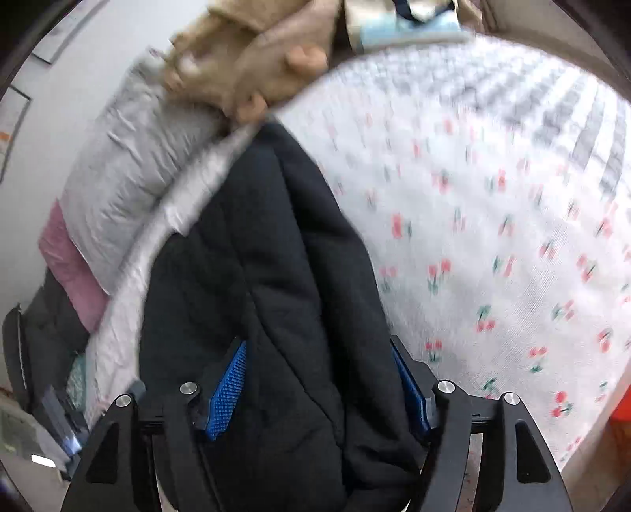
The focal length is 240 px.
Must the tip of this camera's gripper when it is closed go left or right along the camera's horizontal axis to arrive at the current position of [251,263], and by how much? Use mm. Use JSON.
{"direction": "left", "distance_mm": 37}

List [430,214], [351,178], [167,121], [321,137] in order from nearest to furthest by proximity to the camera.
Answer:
[430,214], [351,178], [321,137], [167,121]

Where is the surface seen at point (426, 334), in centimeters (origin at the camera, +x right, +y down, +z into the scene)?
(6.1, 3.6, 11.9)

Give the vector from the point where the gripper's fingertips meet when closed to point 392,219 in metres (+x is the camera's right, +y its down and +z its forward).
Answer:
(0.051, -0.069, 0.026)

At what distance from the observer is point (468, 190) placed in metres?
0.13

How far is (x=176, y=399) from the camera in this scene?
64mm

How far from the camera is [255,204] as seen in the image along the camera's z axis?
0.14 meters

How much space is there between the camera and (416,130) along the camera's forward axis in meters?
0.17

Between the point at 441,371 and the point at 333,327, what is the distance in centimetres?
6.6

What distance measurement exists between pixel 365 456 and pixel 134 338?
61.2 centimetres

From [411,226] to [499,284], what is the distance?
0.219 feet

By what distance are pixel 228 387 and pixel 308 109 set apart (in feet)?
1.12

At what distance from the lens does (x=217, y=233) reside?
159 millimetres

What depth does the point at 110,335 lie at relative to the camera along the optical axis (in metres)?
0.50

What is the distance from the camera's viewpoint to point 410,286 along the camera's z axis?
5.25 inches

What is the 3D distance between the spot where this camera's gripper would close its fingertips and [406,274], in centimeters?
6.3

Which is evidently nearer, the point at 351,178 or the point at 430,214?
the point at 430,214

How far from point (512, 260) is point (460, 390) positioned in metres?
0.08

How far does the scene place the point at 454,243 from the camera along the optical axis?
12.6cm

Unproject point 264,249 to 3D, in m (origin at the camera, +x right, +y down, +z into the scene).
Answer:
(-0.027, -0.011, 0.131)

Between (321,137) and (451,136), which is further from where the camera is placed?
(321,137)

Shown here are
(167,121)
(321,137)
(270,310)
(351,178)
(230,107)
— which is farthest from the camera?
(167,121)

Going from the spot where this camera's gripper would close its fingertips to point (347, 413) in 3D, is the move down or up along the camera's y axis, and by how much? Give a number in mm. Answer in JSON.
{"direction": "down", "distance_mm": 25}

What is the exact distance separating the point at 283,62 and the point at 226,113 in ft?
0.74

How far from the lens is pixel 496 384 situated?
3.51 inches

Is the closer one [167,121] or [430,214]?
[430,214]

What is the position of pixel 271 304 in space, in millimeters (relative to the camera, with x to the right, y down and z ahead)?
(-21, 18, 116)
